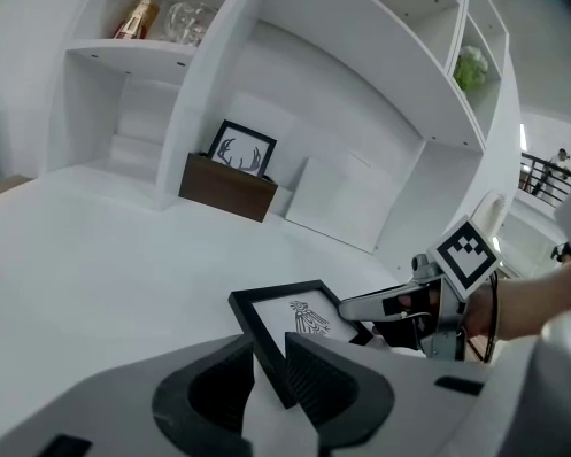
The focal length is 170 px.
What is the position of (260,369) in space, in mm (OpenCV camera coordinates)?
(-17, 110, 109)

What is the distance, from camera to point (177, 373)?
0.154 feet

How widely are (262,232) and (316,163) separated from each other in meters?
0.29

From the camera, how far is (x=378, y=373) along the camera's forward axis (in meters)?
0.05

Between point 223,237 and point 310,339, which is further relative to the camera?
point 223,237

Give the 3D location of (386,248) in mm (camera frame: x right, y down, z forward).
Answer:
(387, 70, 621)

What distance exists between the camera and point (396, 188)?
2.042 ft

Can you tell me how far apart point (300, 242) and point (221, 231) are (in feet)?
0.64

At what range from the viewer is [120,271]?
4.71 inches

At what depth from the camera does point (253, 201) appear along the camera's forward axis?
1.238 ft

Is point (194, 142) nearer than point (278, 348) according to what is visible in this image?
No

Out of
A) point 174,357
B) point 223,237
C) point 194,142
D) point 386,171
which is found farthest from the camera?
point 386,171

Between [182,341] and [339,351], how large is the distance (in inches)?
4.42

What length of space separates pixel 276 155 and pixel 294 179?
0.09 metres

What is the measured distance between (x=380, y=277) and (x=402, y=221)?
0.837 ft

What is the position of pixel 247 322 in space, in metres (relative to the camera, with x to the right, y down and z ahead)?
(-0.032, 0.082, 0.136)

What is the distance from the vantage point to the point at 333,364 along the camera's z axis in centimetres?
6.2

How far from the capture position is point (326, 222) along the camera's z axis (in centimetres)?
57.0

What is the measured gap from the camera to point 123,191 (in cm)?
23.8

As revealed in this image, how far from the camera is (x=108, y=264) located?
4.60 inches

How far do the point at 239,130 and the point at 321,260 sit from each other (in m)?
0.39

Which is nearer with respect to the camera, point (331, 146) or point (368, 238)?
point (331, 146)

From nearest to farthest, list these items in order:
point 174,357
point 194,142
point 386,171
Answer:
point 174,357, point 194,142, point 386,171
